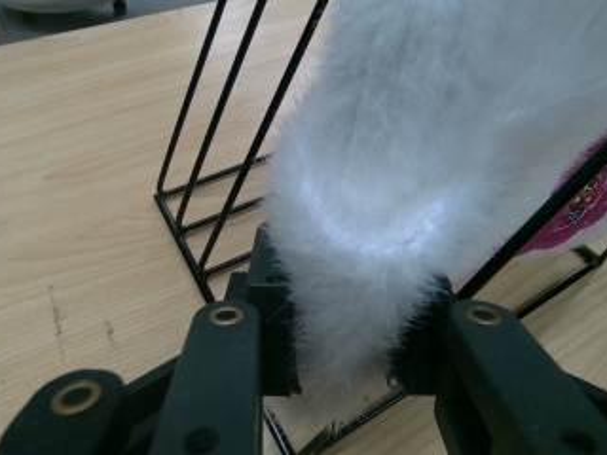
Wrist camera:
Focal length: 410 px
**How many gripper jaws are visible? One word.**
Two

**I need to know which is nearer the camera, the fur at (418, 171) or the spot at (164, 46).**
The fur at (418, 171) is nearer the lens.

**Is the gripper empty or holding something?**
It is holding something white and fluffy.

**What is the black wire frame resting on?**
a light wooden table

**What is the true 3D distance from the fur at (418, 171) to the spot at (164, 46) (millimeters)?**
Around 334 mm.

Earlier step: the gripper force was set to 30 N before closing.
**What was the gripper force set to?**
The gripper force was set to 30 N.

